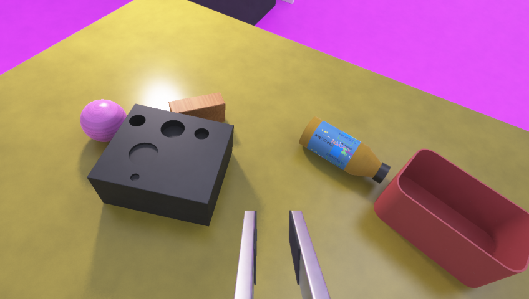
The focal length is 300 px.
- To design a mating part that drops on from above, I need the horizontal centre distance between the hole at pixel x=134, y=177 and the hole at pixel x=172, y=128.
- About 8.4 cm
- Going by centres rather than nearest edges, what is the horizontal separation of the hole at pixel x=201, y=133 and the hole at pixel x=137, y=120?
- About 8.8 cm
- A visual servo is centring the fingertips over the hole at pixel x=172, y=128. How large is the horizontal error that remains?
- About 23.2 cm
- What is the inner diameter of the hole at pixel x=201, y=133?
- About 2.0 cm
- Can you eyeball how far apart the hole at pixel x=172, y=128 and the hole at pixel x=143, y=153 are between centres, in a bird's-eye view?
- About 5.2 cm
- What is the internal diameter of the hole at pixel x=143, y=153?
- About 3.5 cm
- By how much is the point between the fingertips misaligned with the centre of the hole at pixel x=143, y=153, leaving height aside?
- About 21.0 cm
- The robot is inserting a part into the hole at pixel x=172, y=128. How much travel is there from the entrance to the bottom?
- About 1.2 cm
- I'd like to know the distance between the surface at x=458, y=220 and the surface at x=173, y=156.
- About 41.8 cm
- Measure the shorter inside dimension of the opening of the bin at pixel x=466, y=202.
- About 9.6 cm
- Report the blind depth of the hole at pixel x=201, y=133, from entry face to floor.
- About 1.1 cm
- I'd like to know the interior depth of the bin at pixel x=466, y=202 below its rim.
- About 7.0 cm
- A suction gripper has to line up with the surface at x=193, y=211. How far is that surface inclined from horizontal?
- About 90°
